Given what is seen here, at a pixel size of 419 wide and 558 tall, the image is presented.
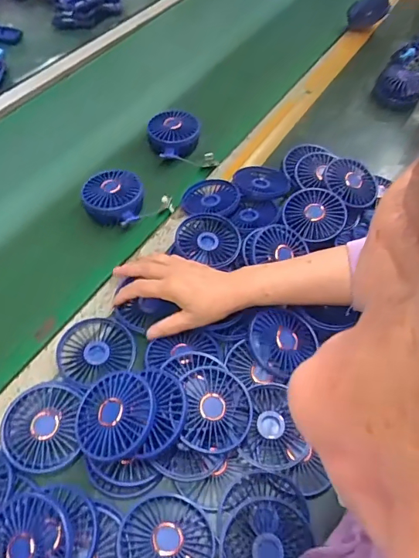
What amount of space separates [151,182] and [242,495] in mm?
505

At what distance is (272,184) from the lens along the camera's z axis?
0.686 metres

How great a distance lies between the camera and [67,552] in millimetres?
376

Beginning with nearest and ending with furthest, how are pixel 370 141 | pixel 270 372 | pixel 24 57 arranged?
pixel 270 372 < pixel 370 141 < pixel 24 57

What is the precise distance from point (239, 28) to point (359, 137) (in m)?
0.531

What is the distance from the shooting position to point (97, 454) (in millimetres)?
425

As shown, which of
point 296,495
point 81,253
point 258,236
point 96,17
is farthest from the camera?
point 96,17

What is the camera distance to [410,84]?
835 mm

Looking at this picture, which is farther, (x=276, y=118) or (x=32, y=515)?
(x=276, y=118)

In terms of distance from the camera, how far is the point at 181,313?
514mm

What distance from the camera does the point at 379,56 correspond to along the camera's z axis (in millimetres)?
926

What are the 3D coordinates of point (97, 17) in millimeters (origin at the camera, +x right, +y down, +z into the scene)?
(-250, -581, 983)

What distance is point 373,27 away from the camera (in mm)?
967

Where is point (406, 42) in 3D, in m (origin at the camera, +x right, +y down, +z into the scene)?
(0.421, -0.505, 0.947)

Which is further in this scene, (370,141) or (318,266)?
(370,141)

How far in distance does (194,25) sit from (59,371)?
3.134 feet

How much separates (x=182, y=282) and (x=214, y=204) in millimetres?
183

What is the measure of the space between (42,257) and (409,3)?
2.892ft

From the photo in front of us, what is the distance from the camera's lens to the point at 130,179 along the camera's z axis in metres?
0.651

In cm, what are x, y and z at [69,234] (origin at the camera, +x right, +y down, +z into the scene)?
(-21.9, -6.9, 69.0)

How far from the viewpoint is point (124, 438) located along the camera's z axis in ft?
1.390

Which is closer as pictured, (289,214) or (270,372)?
(270,372)

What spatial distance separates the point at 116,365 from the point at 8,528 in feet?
0.617
